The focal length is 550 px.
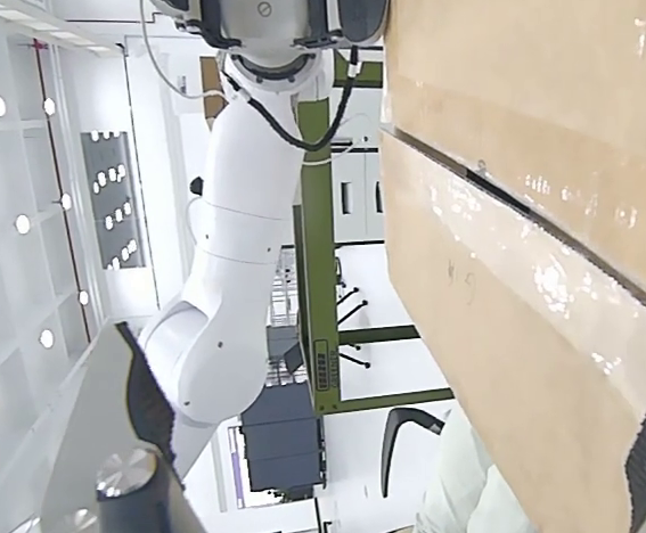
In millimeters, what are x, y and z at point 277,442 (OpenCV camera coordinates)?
(-474, 1695, 5344)

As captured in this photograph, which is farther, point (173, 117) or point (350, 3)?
point (173, 117)

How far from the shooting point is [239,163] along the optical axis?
50.2 cm

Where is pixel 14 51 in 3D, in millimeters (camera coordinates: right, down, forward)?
(-3307, -2303, 6506)

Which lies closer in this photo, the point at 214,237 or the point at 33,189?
the point at 214,237

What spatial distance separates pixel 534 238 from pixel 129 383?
12.2 cm

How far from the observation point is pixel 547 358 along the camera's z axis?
165 mm

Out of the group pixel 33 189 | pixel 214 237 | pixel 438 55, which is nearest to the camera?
pixel 438 55

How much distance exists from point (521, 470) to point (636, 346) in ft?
0.320

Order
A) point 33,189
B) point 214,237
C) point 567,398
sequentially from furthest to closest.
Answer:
point 33,189
point 214,237
point 567,398

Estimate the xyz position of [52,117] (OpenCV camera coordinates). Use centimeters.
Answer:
(-311.3, -171.3, 696.9)

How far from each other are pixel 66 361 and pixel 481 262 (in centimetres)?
751.9

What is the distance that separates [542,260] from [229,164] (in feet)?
1.264

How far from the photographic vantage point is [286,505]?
5573 millimetres

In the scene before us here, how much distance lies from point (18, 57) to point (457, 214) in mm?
7484

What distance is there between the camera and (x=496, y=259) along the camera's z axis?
200 mm

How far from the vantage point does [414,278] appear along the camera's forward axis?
0.320 meters

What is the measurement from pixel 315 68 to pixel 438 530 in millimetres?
806

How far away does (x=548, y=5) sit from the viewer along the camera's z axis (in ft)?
0.467

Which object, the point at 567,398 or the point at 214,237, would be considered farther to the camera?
the point at 214,237

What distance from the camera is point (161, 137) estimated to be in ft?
22.601

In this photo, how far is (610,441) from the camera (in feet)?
0.440

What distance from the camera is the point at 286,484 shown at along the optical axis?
537.1cm
